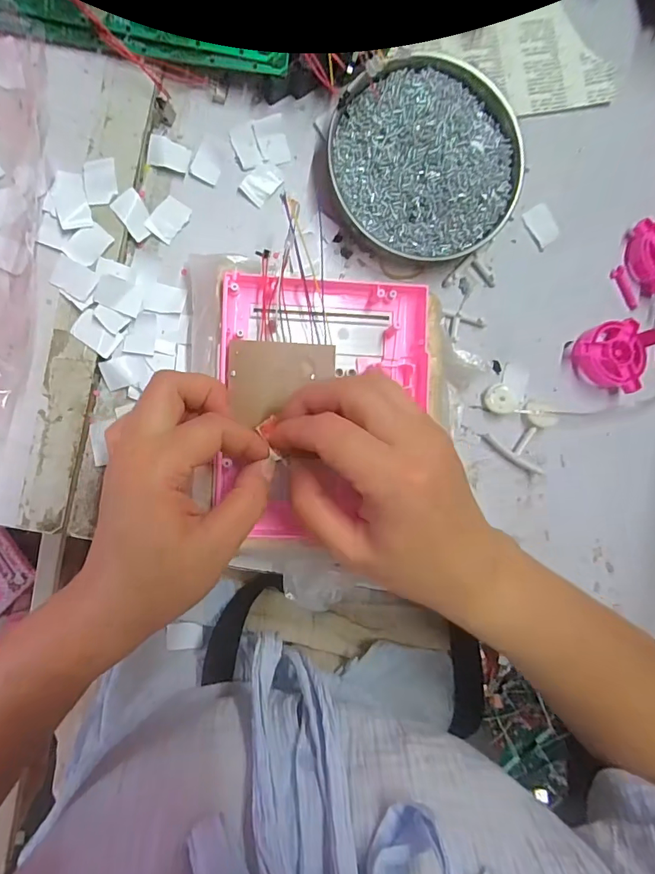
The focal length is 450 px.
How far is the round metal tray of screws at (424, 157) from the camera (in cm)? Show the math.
Edges: (425, 53), (424, 264)
Real size ≈ 14.8 cm
Apparent size = sqrt((425 - 424)^2 + (264 - 53)^2) = 211 px
Depth = focal length * real size / apparent size = 450 * 14.8 / 211 = 31.6 cm
